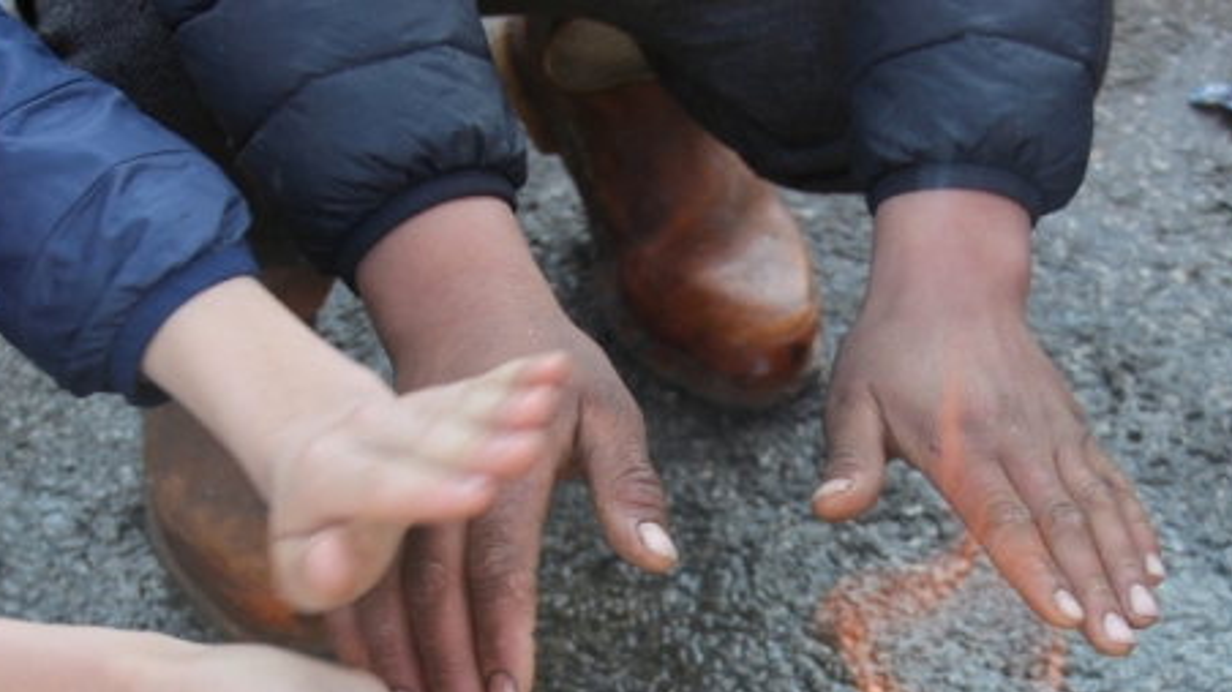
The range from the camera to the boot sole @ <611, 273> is ninety-nine centimetres.
